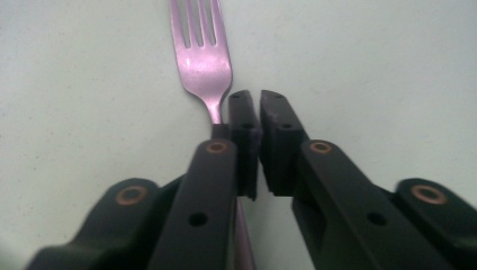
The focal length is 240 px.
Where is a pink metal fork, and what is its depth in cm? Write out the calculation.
Pixel: (201, 62)
Edge pixels: (177, 64), (229, 56)
Apparent span = √((229 - 177)² + (64 - 56)²) = 53 px
Actual span ≈ 2.5 cm
Depth = focal length · actual span / apparent span = 240 · 2.5 / 53 = 11.3 cm
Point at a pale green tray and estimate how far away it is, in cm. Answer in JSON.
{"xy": [366, 68], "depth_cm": 13.0}
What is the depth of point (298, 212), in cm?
8.0
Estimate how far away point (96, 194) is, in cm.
10.4
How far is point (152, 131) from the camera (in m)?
0.110
